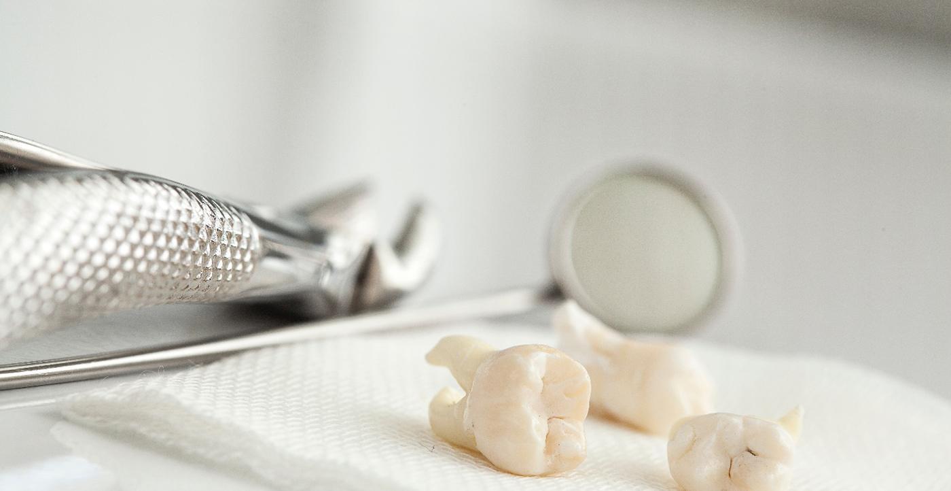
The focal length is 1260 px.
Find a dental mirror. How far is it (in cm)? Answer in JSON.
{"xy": [644, 249], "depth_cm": 14.7}
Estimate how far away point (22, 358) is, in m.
0.107
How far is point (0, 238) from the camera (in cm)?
9.8
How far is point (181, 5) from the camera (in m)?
0.210
